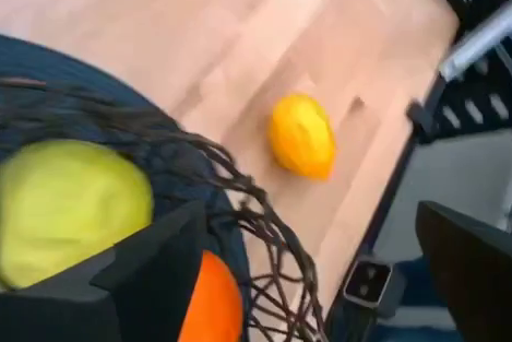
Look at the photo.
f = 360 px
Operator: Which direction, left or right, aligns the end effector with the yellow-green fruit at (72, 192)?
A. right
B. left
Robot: B
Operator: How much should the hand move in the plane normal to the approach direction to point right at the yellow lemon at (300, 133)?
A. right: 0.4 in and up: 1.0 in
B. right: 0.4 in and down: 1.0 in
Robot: B
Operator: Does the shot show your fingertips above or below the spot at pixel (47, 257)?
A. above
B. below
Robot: A
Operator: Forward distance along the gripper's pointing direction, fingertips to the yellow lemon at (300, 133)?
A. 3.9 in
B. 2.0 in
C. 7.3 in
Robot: C
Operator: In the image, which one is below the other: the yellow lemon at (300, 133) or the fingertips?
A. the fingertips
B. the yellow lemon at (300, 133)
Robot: A
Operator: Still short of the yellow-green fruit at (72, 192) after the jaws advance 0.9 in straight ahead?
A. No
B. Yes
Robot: B
